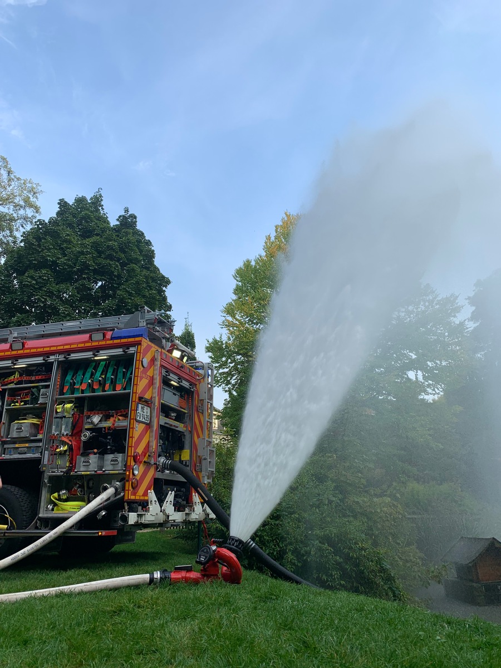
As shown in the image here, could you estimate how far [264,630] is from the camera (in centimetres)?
357

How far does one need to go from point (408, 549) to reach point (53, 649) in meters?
8.48

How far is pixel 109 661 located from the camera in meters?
3.04

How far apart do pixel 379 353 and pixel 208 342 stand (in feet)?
23.1

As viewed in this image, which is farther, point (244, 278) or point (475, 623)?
point (244, 278)

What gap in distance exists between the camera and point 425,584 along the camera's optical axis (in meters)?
9.78

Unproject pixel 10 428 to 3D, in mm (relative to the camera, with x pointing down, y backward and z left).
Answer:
(1551, -7973, 3939)

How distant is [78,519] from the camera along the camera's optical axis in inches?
253

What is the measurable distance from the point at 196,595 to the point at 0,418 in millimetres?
5318

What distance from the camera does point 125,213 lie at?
81.3 feet

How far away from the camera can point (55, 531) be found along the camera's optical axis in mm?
6363

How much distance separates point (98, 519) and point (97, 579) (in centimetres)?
101

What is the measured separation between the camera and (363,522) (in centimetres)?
948

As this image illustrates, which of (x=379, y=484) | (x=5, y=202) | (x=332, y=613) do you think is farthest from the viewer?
(x=5, y=202)

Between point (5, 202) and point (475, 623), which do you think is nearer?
point (475, 623)

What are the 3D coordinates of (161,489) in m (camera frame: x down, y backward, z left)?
(2.62, -8.16, 1.49)

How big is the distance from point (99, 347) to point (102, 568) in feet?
10.9

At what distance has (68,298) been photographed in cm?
1972

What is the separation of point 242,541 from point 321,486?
16.3ft

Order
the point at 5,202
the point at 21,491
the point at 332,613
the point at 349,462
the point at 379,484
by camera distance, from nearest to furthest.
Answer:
the point at 332,613
the point at 21,491
the point at 349,462
the point at 379,484
the point at 5,202

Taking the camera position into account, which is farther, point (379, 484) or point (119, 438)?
point (379, 484)

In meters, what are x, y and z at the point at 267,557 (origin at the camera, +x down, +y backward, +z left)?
(2.76, -6.00, -0.21)

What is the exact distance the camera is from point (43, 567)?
7621 mm
